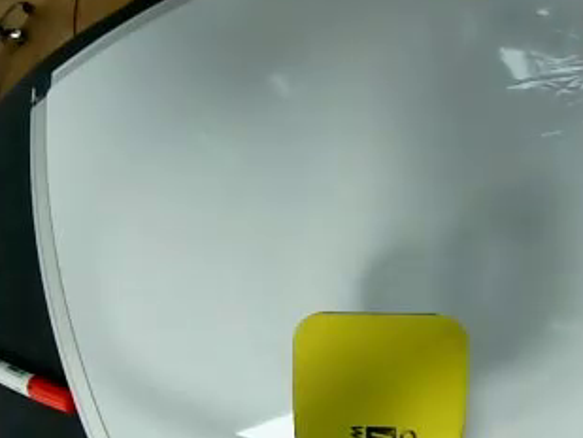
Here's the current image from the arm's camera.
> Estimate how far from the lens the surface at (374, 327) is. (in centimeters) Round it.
Its depth is about 10 cm.
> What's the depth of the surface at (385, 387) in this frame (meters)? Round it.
0.10 m, roughly.
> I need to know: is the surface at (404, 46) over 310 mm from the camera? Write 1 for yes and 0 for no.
0
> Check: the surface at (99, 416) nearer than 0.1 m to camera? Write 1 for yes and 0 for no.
0
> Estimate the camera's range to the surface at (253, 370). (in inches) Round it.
About 7 in.
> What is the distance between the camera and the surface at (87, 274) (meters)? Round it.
About 0.21 m.
